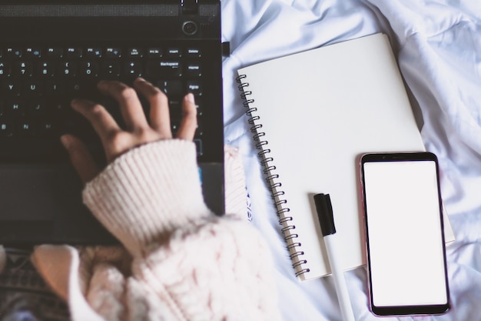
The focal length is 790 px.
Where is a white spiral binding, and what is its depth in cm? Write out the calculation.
Location: (273, 181)
Edge pixels: (240, 76), (303, 273)
Size in pixels = √((303 − 240)² + (273 − 76)²) = 207 px
Physical size ≈ 20.0 cm
Distance from the camera = focal length × physical size / size in pixels = 790 × 20.0 / 207 = 76.3 cm
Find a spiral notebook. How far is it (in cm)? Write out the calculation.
Location: (327, 138)
Edge pixels: (306, 279), (339, 43)
Size in pixels = √((339 − 306)² + (279 − 43)²) = 238 px
Physical size ≈ 23.3 cm
Distance from the camera = focal length × physical size / size in pixels = 790 × 23.3 / 238 = 77.3 cm
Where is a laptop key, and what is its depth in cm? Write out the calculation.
Location: (164, 68)
Edge pixels: (146, 68), (181, 68)
Size in pixels = 181 − 146 = 35 px
Physical size ≈ 3.1 cm
Distance from the camera = focal length × physical size / size in pixels = 790 × 3.1 / 35 = 70.0 cm
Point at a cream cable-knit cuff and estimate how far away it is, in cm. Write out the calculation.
Location: (147, 193)
Edge pixels: (100, 221), (197, 165)
Size in pixels = √((197 − 100)² + (221 − 165)²) = 112 px
Physical size ≈ 9.0 cm
Distance from the camera = focal length × physical size / size in pixels = 790 × 9.0 / 112 = 63.5 cm
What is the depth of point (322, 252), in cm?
75.1
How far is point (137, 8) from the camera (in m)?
0.721
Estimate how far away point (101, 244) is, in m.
0.686
